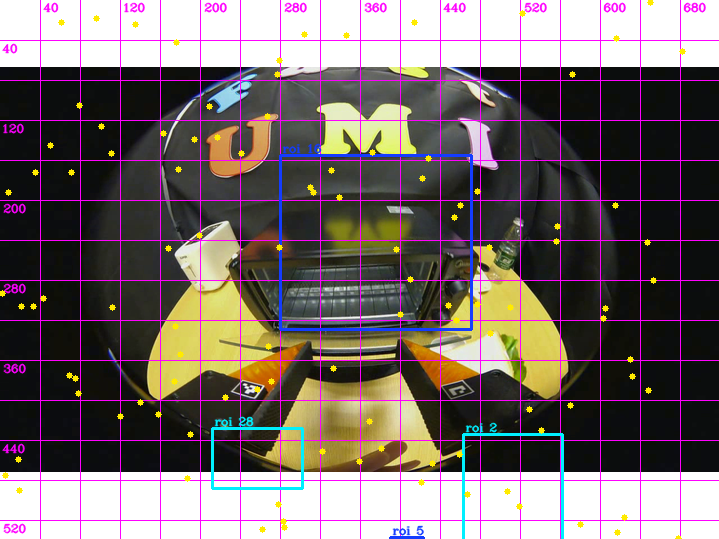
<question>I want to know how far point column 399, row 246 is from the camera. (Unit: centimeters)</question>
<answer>From the look of it, point column 399, row 246 is 19.8 centimetres from the camera.</answer>
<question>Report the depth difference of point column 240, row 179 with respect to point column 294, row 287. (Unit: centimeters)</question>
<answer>The front-to-back separation from point column 294, row 287 back to point column 240, row 179 is 10.9 centimetres.</answer>
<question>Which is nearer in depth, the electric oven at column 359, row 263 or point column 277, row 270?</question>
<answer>In the comparison between the electric oven at column 359, row 263 and point column 277, row 270, the closer to the camera is the electric oven at column 359, row 263.</answer>
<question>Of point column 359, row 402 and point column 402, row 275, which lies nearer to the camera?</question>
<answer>Between point column 359, row 402 and point column 402, row 275, the one closer to the camera is point column 359, row 402.</answer>
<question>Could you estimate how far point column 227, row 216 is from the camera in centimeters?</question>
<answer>Point column 227, row 216 sits 52.2 centimetres from the camera.</answer>
